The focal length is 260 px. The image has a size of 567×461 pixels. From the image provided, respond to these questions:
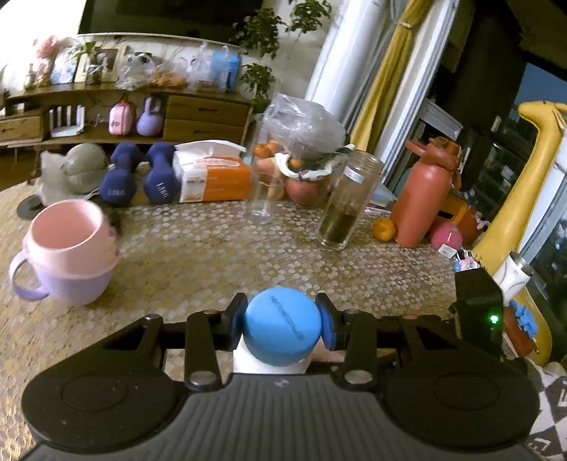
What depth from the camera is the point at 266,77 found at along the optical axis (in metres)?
1.585

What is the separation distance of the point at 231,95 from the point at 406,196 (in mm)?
1414

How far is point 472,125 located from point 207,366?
2993 millimetres

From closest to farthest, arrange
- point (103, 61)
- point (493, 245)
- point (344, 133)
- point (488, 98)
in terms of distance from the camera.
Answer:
point (344, 133), point (493, 245), point (103, 61), point (488, 98)

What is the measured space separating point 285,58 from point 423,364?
6.358 ft

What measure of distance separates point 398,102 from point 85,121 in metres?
2.119

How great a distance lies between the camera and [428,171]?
49.2 cm

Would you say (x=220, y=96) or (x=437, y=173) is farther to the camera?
(x=220, y=96)

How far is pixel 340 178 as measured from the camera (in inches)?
16.57

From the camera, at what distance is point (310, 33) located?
4.718 ft

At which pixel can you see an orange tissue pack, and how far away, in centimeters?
[213, 177], 44.5 centimeters

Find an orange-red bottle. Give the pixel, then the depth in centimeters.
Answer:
(425, 202), 51.9 centimeters

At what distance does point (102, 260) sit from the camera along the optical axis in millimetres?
213

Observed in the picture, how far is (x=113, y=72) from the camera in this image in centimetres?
122.5

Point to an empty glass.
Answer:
(264,192)

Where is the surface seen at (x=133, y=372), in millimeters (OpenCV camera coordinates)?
(-39, 36, 55)

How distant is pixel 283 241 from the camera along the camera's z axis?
456mm

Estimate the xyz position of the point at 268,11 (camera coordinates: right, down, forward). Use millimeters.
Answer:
(-81, -1419, 1228)

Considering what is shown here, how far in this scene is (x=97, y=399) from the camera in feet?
0.136
